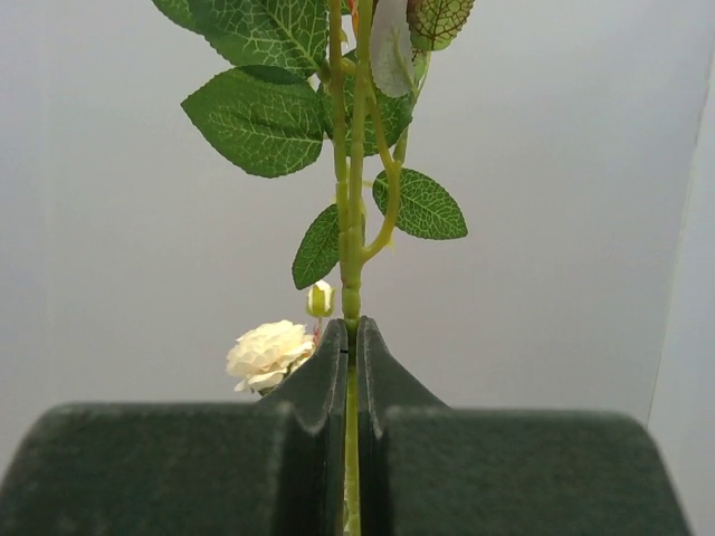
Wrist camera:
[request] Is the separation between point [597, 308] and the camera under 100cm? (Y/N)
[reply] Y
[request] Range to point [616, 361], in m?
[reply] 0.555m
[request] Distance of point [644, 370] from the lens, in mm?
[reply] 553mm
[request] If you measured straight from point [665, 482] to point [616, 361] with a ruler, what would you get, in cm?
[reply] 61.6cm
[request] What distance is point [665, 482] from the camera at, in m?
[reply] 0.031m
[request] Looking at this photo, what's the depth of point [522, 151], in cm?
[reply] 53.7cm
